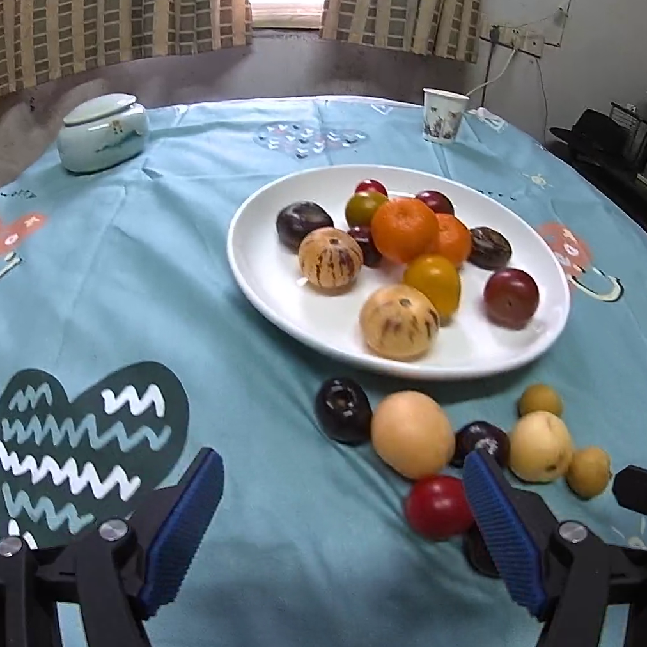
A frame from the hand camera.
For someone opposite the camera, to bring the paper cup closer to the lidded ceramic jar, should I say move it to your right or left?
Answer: Right.
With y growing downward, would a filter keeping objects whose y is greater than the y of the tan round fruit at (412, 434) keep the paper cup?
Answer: No.
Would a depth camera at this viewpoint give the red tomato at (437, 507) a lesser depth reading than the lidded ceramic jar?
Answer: Yes.
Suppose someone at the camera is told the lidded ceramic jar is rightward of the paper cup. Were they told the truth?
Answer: No.
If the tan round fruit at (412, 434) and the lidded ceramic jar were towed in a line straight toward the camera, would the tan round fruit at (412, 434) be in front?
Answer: Yes.
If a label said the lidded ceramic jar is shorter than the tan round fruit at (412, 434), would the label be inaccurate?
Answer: Yes.
